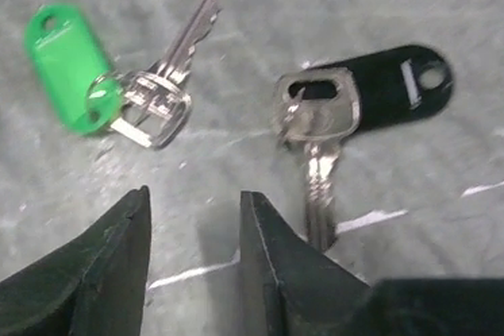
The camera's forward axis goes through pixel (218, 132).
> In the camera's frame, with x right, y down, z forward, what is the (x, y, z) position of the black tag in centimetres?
(5.3, -1.5, 16.7)
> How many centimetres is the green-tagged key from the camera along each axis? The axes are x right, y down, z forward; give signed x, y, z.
(-5.1, -2.8, 19.0)
